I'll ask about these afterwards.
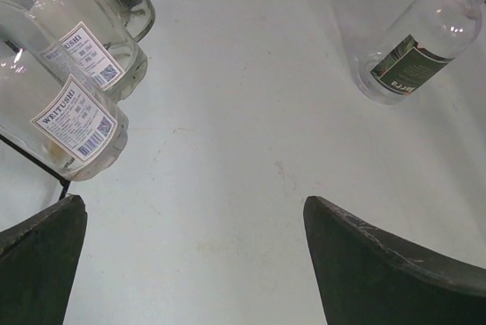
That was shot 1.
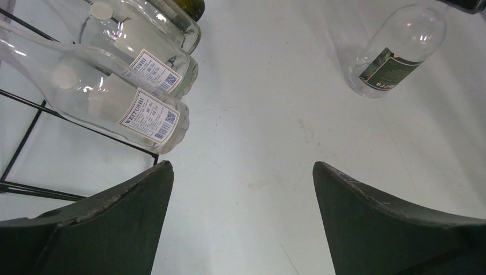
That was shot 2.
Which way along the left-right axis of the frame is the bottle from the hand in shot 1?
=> left
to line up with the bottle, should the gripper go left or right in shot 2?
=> left
